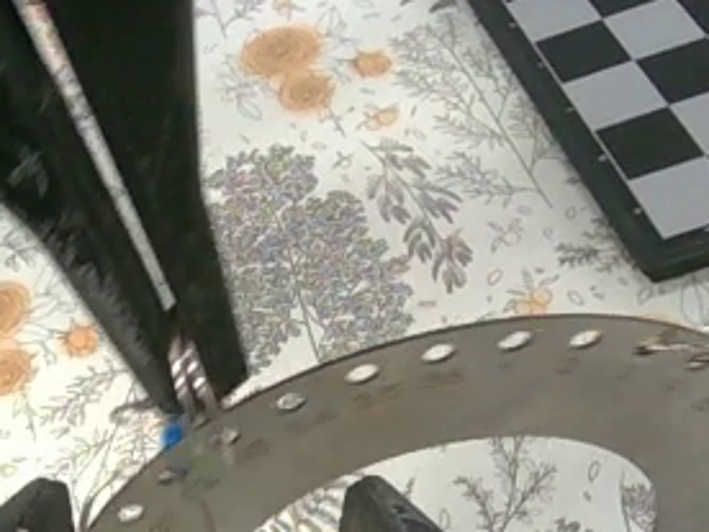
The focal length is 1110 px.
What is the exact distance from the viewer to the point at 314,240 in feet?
1.751

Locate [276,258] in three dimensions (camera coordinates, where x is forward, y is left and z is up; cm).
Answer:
(52.9, 3.8, 0.3)

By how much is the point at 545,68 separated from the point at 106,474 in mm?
286

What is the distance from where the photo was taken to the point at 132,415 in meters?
0.479

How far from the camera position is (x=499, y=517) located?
424mm

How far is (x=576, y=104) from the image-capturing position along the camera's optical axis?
54.0cm

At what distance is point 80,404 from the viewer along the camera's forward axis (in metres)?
0.486

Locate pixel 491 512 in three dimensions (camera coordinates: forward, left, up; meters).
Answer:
(0.426, -0.051, -0.094)

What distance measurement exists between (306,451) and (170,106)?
0.065 m

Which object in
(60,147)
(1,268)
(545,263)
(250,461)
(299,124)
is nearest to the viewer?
(60,147)

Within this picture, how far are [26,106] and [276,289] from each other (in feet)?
1.293

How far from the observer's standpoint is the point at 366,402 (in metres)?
0.172

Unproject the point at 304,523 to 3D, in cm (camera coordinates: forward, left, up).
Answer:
(43.3, 2.0, -10.2)

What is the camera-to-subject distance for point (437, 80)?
59.5 cm

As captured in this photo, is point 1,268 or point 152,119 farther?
point 1,268

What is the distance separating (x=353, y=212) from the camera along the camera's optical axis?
1.780ft

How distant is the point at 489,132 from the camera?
1.851 ft

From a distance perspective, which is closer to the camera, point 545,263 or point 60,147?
point 60,147

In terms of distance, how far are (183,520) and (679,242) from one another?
350mm

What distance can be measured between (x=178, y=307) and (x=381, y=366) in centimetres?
3.5

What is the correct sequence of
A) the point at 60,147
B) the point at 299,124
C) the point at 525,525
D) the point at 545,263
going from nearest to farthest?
the point at 60,147
the point at 525,525
the point at 545,263
the point at 299,124

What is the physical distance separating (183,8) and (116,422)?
374 millimetres

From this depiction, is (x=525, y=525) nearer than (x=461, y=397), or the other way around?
(x=461, y=397)
